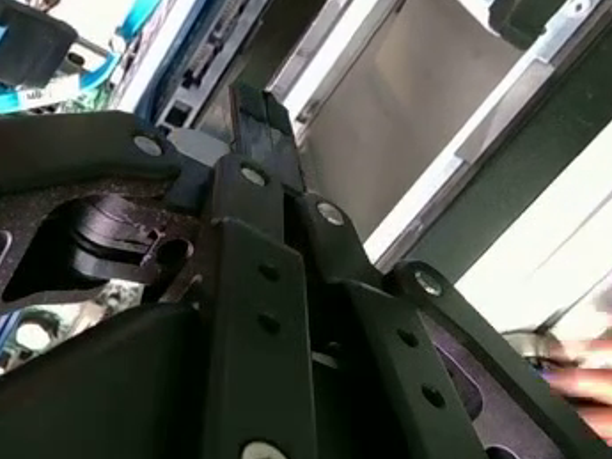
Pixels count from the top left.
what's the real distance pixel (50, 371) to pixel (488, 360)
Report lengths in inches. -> roughly 2.7 in
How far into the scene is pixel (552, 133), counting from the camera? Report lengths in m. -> The camera is 0.182 m from pixel (552, 133).
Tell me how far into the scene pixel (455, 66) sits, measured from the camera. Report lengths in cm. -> Depth: 24.6 cm.
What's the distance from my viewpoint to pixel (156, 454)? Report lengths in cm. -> It's roughly 7.0 cm from the lens.
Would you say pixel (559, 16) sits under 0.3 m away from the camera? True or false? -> true
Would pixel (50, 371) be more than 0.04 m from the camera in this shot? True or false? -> true
